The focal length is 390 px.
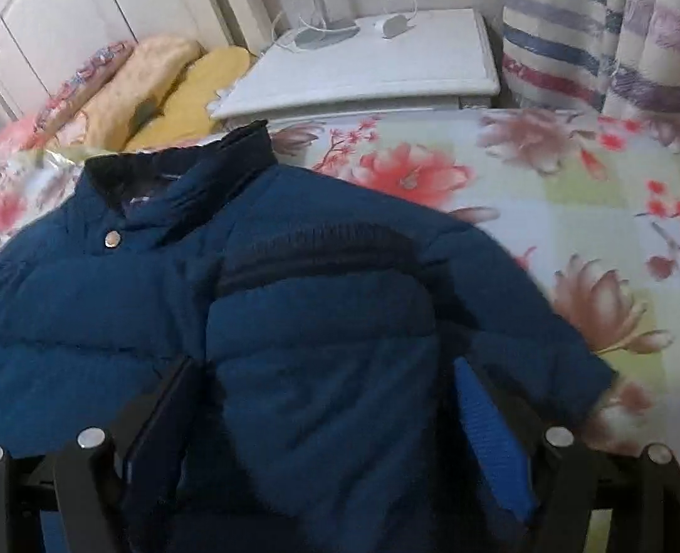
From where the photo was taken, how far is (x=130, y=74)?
2.586 ft

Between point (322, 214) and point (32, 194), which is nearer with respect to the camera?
point (322, 214)

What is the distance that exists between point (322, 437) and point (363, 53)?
0.749 metres

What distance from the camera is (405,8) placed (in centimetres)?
76.8

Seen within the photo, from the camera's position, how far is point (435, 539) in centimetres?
8.2

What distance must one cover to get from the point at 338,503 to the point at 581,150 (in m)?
0.252

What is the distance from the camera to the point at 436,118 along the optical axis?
10.42 inches

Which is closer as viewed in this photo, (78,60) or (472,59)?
(472,59)

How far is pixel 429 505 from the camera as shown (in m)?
0.086

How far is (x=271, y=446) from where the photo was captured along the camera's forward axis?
0.098 meters

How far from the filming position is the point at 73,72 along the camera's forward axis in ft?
3.440

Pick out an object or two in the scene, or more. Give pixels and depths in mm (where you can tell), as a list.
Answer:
- white nightstand (365, 74): 620 mm
- floral bedspread (672, 237)
- striped curtain (578, 36): 430 mm

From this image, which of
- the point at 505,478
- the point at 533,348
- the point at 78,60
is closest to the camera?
the point at 505,478

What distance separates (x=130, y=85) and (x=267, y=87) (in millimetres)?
395

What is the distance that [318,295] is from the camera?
4.72 inches

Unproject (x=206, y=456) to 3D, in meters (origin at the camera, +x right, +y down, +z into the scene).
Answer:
(-0.038, 0.052, 0.099)

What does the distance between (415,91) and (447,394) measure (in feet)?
1.844

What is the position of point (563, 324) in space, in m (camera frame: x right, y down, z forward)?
(0.093, 0.021, 0.142)
